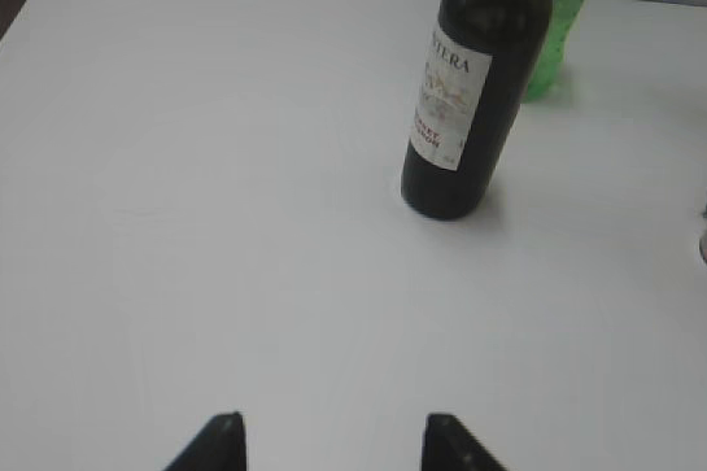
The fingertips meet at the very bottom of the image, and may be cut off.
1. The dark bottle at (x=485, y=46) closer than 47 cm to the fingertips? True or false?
True
